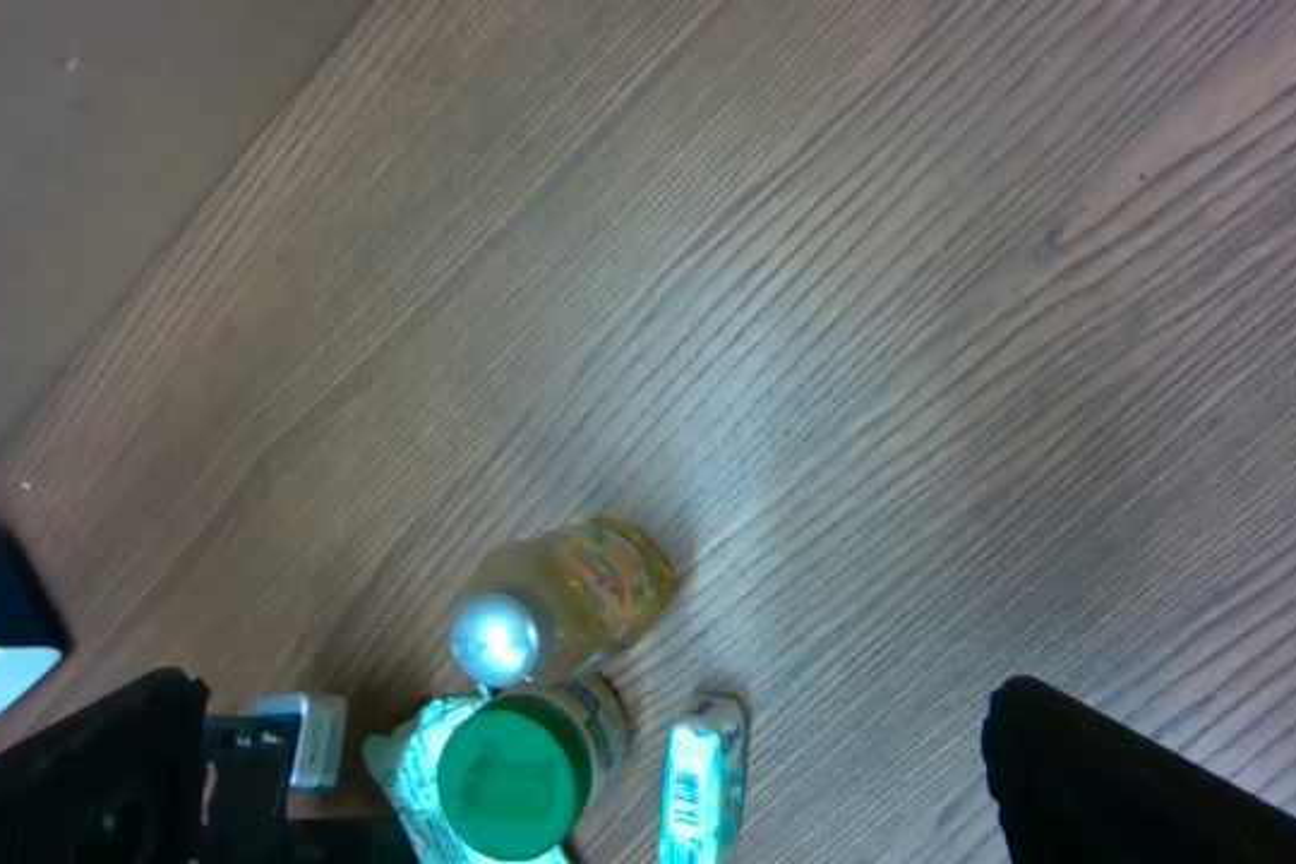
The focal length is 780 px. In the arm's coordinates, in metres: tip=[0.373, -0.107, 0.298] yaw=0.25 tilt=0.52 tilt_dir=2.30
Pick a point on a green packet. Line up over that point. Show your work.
Green packet: pixel (704, 757)
Where the gripper would land: (771, 519)
Offset right in the picture: about -0.025 m
Offset up in the picture: about -0.102 m
Picture right, in the arm's axes = (cos(yaw), sin(yaw)) = (cos(0.25), sin(0.25)) = (0.969, 0.247)
Picture up, in the arm's axes = (-sin(yaw), cos(yaw)) = (-0.247, 0.969)
Move = offset right * picture right + offset up * picture up = -0.025 * (0.969, 0.247) + (-0.102) * (-0.247, 0.969) = (0.001, -0.105) m
Goal = tip + move = (0.373, -0.107) + (0.001, -0.105) = (0.374, -0.212) m
Distance to move = sqrt(0.001^2 + (-0.105)^2) = 0.105 m
Lined up to begin with (within 0.02 m)? 0.105 >= 0.02, so no
